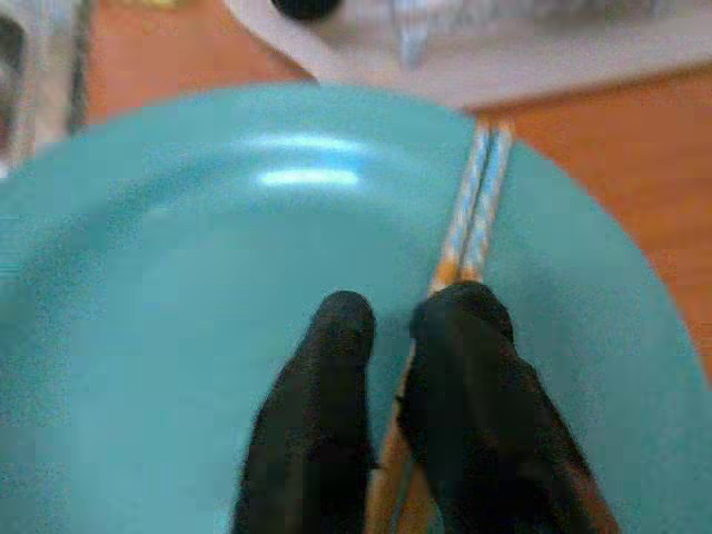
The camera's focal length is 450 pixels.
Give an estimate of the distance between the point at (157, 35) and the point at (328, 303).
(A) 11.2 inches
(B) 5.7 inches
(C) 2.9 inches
(A) 11.2 inches
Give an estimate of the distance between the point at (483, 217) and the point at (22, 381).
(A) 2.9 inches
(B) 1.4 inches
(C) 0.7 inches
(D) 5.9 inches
(D) 5.9 inches
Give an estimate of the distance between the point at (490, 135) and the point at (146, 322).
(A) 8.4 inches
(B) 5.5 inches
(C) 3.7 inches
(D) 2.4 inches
(B) 5.5 inches
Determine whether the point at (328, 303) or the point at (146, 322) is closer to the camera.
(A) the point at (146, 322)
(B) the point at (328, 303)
(B) the point at (328, 303)
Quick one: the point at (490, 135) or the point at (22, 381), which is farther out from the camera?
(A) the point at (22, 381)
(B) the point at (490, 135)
(B) the point at (490, 135)
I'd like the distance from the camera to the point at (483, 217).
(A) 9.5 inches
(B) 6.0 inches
(B) 6.0 inches
